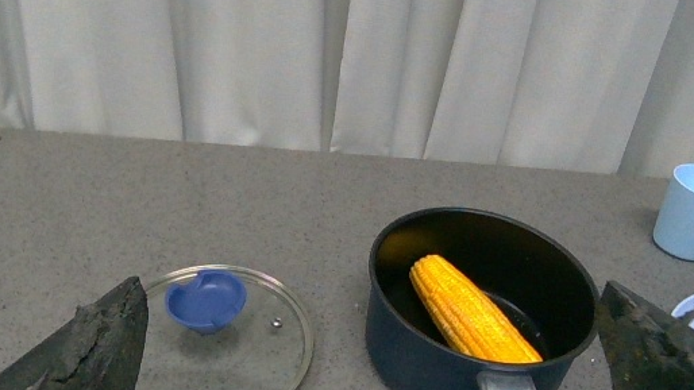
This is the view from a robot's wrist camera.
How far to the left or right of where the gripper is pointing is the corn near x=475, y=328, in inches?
right 4.1 inches
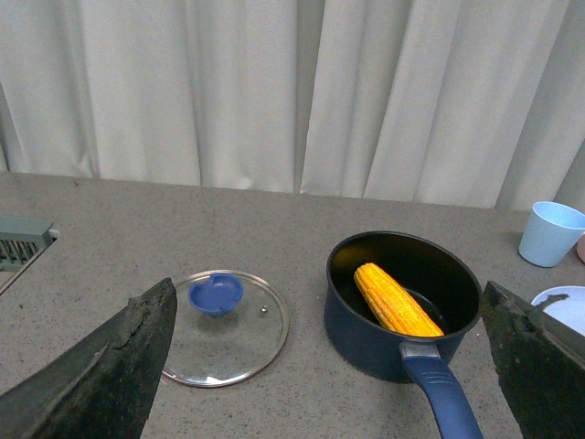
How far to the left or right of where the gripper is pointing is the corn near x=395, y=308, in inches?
right 4.0 inches
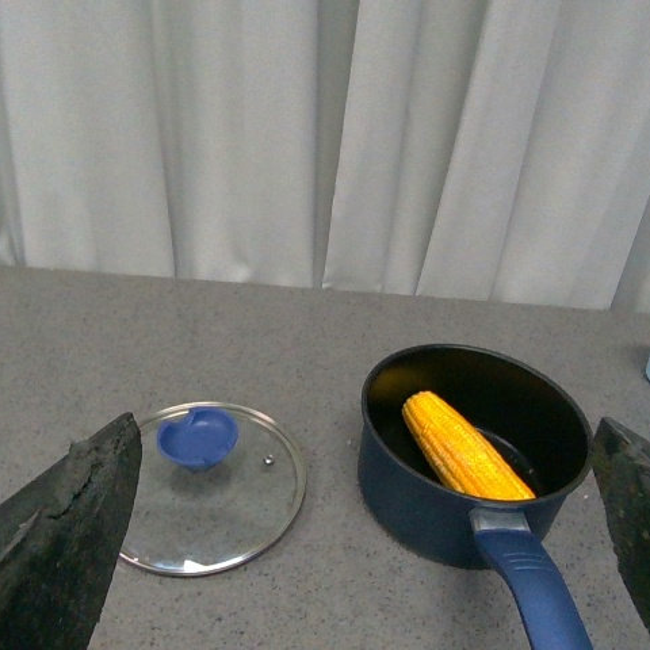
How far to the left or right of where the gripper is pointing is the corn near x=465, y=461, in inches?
right 4.0 inches
